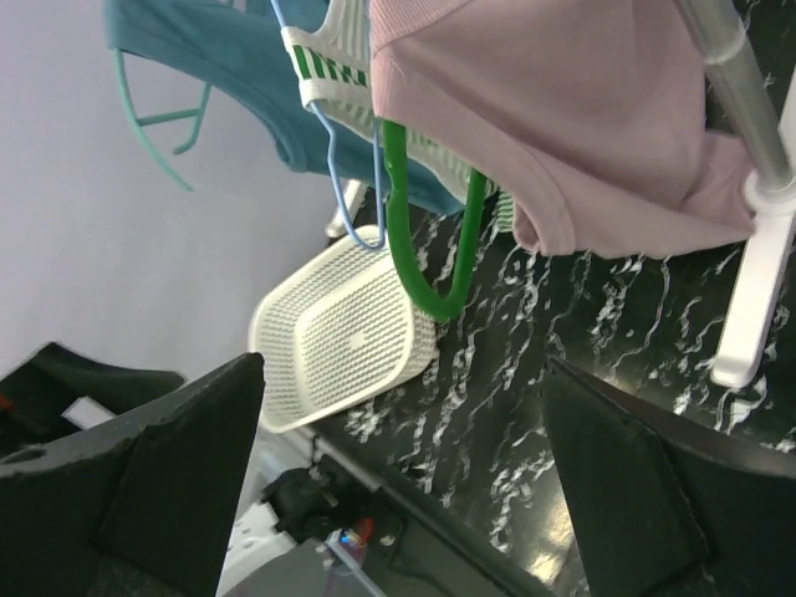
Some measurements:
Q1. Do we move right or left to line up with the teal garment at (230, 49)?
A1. Left

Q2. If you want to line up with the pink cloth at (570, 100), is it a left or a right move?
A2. Right

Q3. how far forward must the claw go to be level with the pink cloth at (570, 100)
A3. 20.2 centimetres

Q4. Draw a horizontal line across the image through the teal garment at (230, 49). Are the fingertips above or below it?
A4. Below

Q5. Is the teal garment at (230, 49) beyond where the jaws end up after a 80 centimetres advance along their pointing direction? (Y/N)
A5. N

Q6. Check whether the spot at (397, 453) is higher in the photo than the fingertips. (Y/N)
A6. N

